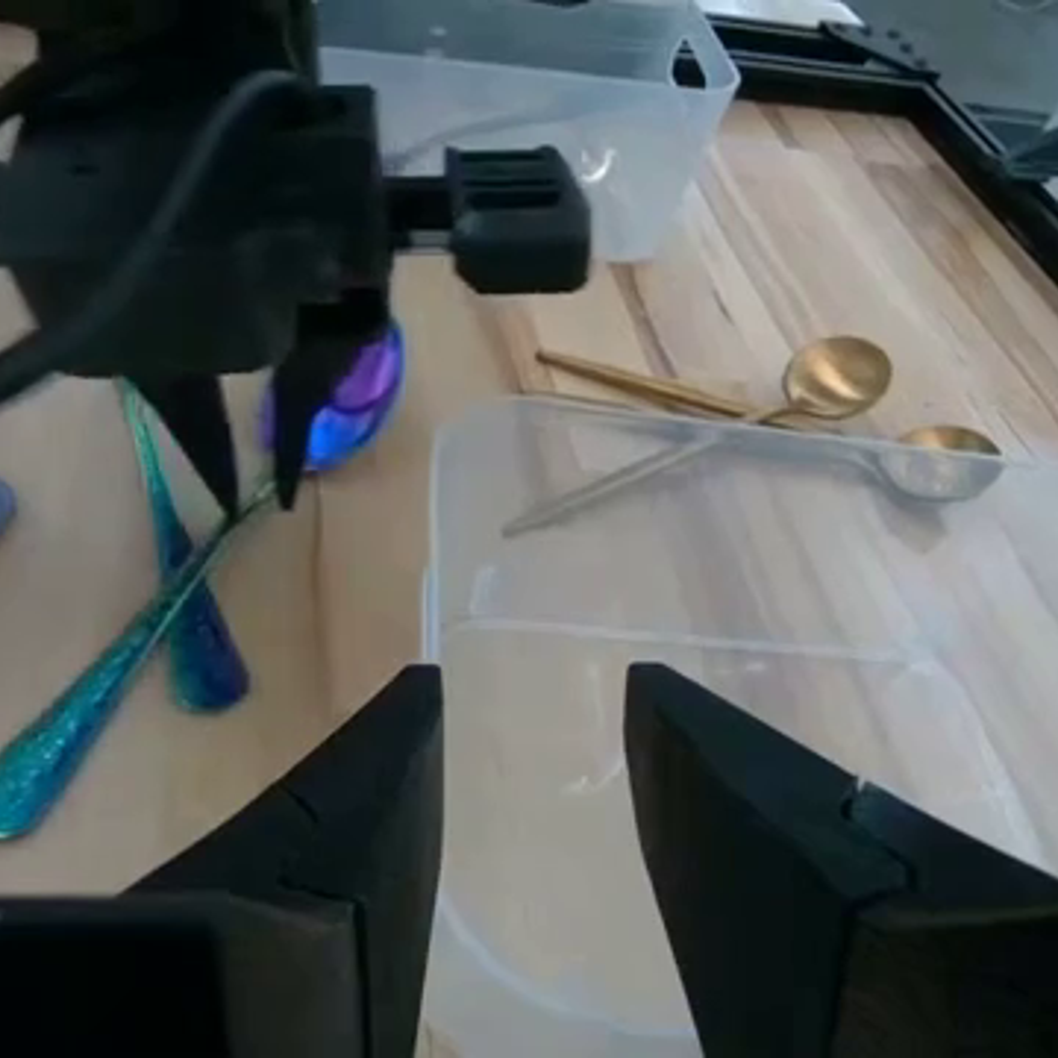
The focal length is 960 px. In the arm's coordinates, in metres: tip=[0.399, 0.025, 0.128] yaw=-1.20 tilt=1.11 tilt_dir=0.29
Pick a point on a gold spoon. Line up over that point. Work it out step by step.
Gold spoon: at (839, 371)
Spot straight below the gripper: (401, 1039)
Gap right in the image ≈ 0.160 m
Gap up in the image ≈ 0.241 m
Image right, in the arm's axes = (cos(yaw), sin(yaw)) = (cos(-1.20), sin(-1.20)) = (0.362, -0.932)
Image up, in the arm's axes = (-sin(yaw), cos(yaw)) = (0.932, 0.362)
Move = gap right × image right + gap up × image up = 0.160 × (0.362, -0.932) + 0.241 × (0.932, 0.362) = (0.283, -0.062) m
New position = tip + move = (0.399, 0.025) + (0.283, -0.062) = (0.682, -0.037) m
Distance to move = √(0.283² + (-0.062)²) = 0.290 m
Lined up before moving (within 0.02 m)? 0.290 ≥ 0.02, so no
